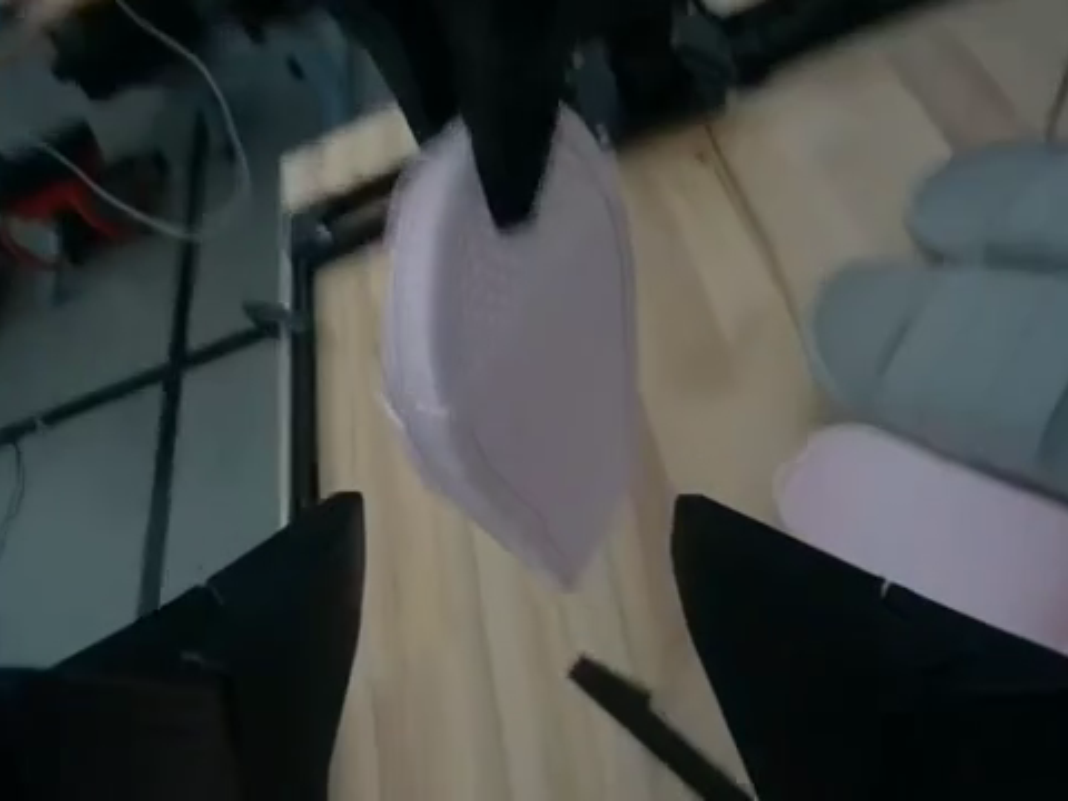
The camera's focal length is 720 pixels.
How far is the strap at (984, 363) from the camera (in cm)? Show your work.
Actual size ≈ 9.3 cm
Opposite edges: (942, 449), (1029, 274)
Size in the image = √((1029 − 942)² + (449 − 274)²) = 195 px
Distance = focal length × actual size ÷ size in the image = 720 × 9.3 ÷ 195 = 34.3 cm
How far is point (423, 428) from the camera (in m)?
0.21
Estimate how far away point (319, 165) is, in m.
0.81
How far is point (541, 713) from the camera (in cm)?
45.6
